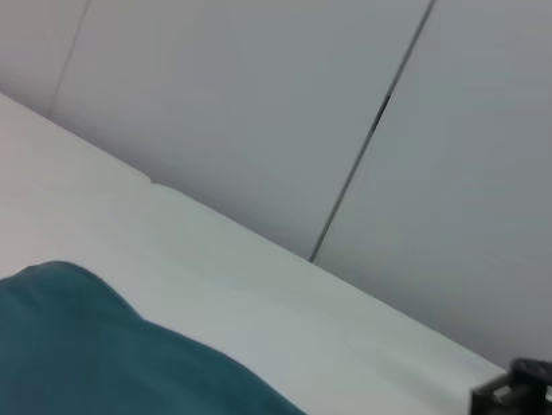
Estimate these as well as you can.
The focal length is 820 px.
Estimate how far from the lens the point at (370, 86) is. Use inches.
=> Maybe 34.6 in.
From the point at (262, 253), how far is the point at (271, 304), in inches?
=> Approximately 5.6 in.
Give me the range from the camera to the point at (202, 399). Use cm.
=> I'd estimate 46.1 cm.
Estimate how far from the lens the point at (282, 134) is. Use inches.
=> Its depth is about 36.1 in.
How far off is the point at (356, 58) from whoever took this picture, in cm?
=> Estimated at 88.0 cm.
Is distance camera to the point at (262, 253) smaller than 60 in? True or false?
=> True.
